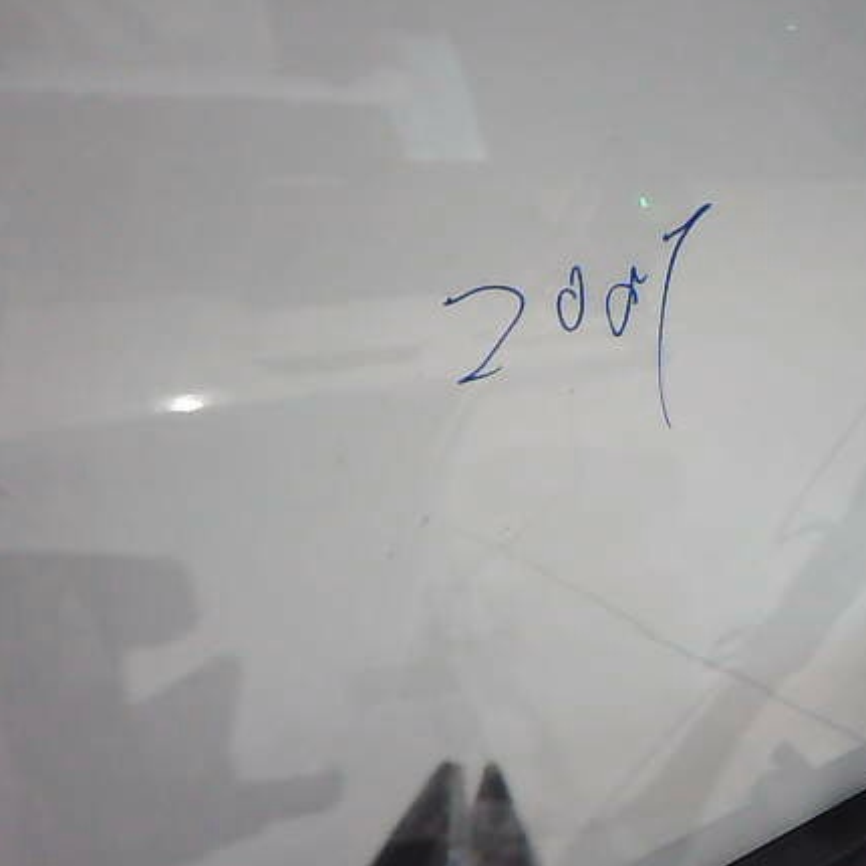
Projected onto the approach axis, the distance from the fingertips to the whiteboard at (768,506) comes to 271 millimeters.
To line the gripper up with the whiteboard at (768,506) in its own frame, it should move 98 millimeters right and 143 millimeters down.
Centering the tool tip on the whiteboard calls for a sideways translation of 98 millimeters right.
